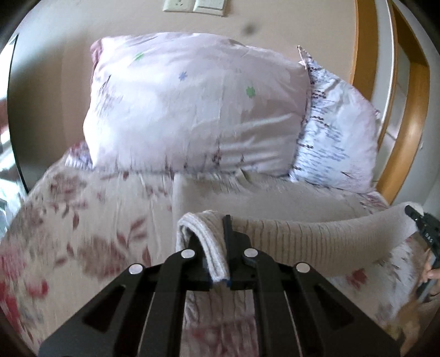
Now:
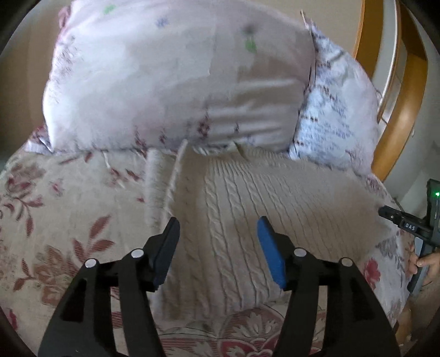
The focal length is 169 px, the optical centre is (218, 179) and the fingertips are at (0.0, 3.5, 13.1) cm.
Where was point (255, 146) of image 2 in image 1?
[258, 172]
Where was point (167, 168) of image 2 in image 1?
[189, 188]
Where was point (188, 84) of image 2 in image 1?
[204, 125]
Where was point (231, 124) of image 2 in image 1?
[238, 155]
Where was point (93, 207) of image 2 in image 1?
[132, 211]
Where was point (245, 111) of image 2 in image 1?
[248, 144]
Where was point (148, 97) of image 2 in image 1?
[175, 134]
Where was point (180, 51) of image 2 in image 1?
[198, 100]
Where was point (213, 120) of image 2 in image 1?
[224, 153]
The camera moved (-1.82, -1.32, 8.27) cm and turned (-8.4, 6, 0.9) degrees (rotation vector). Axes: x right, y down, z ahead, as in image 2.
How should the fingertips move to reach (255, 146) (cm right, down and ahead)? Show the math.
In image 1: (258, 172)
Lens distortion: small
With the camera's turn undone = (258, 172) rotated by (8.4, -6, -0.9) degrees = (240, 147)
Disparity in x = 240 - 255 = -15 px
Pixels from centre = 240 - 218 = 22 px
Depth = (focal length × move right - pixels from centre × move ahead) / disparity = (169 × (-1.82) - 22 × 8.27) / (-15) = (-307.58 - 181.94) / (-15) = -489.52 / (-15) = 32.6 cm
Right of the camera ≈ 7.3 cm
Down from the camera ≈ -6.6 cm
Offset = (right, down, depth) - fingertips = (7.3, -6.6, 32.6) - (0.0, 3.5, 13.1) = (7.3, -10.1, 19.5) cm
Between the fingers? no
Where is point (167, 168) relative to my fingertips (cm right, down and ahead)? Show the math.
In image 1: (189, 188)
Lens distortion: small
With the camera's turn undone = (189, 188) rotated by (8.4, -6, -0.9) degrees = (170, 164)
Disparity in y = 164 - 168 = -4 px, too small to triangulate
Depth ≈ 20.9 cm
Right of the camera ≈ -6.6 cm
Down from the camera ≈ -1.4 cm
Offset = (right, down, depth) - fingertips = (-6.6, -1.4, 20.9) - (0.0, 3.5, 13.1) = (-6.6, -4.9, 7.8) cm
Between the fingers? no
